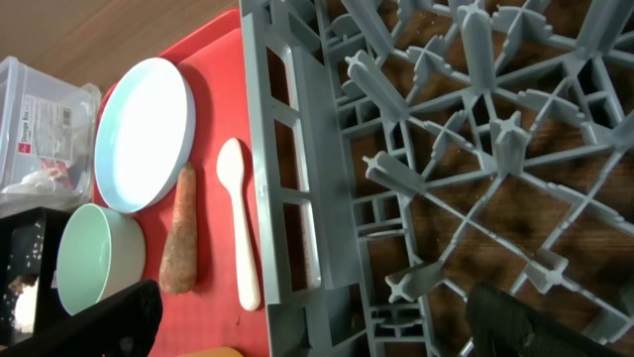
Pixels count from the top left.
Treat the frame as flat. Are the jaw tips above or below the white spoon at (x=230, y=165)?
Below.

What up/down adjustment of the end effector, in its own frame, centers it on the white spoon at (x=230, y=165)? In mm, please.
43 millimeters down.

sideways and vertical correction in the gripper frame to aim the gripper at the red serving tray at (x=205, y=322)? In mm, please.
102 millimeters left / 176 millimeters down.

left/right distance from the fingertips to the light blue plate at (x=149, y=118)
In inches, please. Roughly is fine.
8 inches left.

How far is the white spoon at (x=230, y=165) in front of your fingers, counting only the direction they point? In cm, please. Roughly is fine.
Approximately 21 centimeters.

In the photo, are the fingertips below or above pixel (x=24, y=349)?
Above.

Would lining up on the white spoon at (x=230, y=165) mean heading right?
No.

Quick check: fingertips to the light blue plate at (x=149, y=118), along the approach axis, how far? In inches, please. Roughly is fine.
Approximately 12 inches.

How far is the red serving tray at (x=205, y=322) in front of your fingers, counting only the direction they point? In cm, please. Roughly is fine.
Approximately 14 centimeters.

